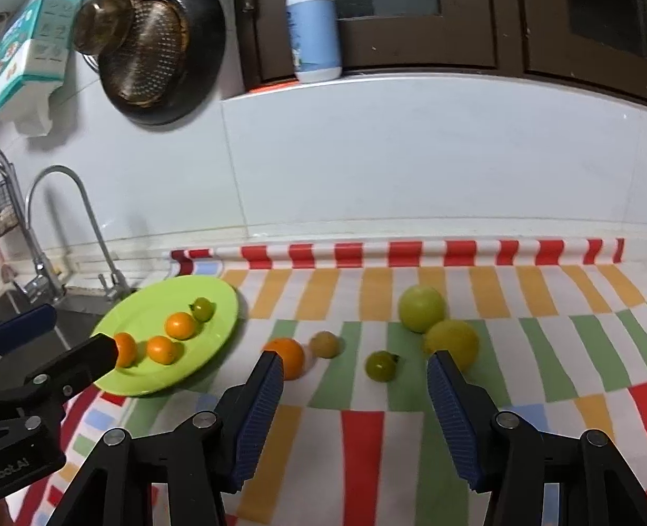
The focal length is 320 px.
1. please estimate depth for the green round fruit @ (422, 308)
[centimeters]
30.5 centimeters from the camera.
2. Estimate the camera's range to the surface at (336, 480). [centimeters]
Its depth is about 19.8 centimeters.
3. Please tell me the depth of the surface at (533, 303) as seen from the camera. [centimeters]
It's about 32.4 centimeters away.
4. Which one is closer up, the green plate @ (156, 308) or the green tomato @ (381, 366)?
Pretty sure it's the green tomato.
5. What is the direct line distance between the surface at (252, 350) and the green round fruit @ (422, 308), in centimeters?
Around 18.1 centimeters, point to point.
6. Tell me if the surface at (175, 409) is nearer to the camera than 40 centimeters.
Yes
